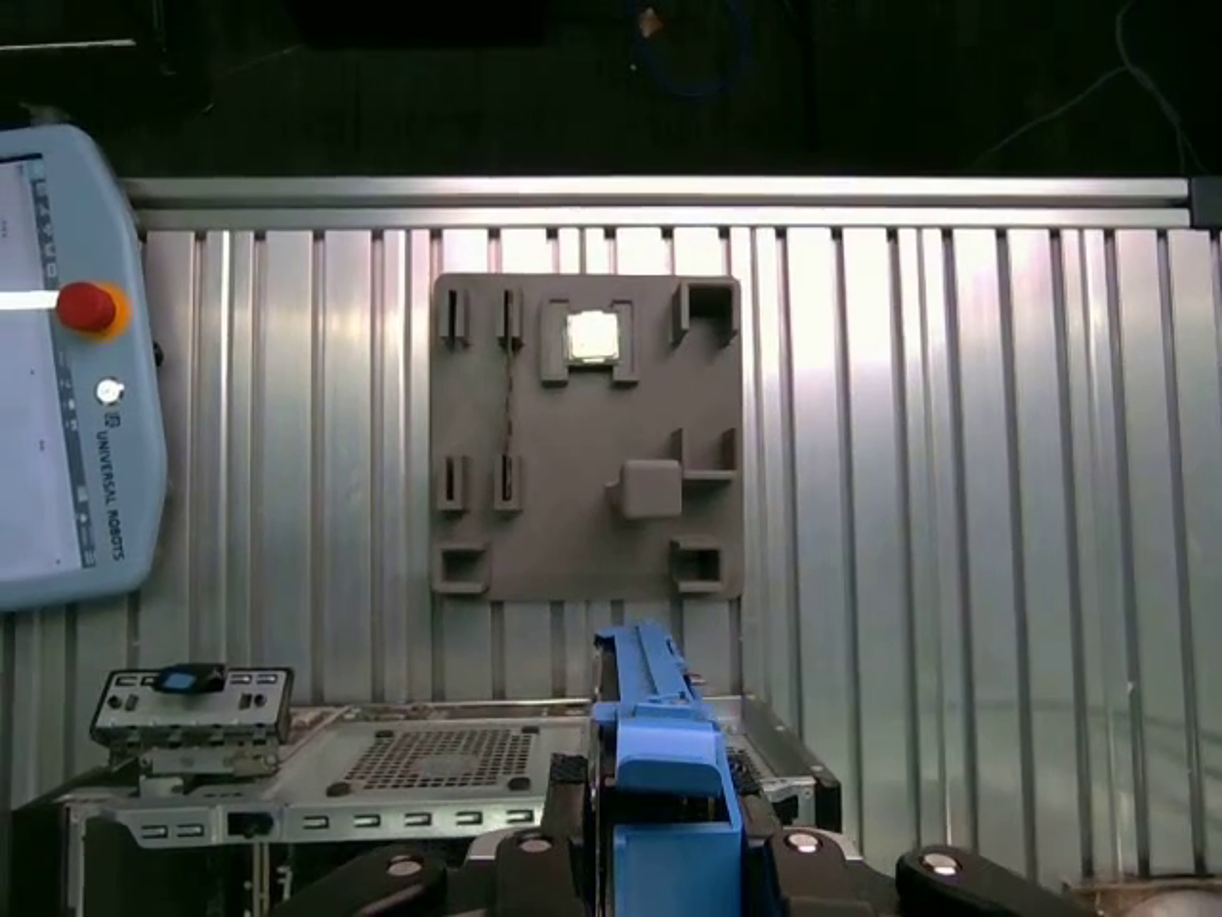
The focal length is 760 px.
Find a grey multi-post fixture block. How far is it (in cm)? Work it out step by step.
Position in the image: (587, 411)
Endpoints: (587, 276), (587, 598)
Size in pixels = 598 - 276 = 322 px
Physical size ≈ 21.5 cm
Depth = focal length · physical size / size in pixels = 760 · 21.5 / 322 = 50.7 cm
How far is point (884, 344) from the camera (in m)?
0.53
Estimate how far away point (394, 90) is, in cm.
135.5
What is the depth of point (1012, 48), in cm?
142.6
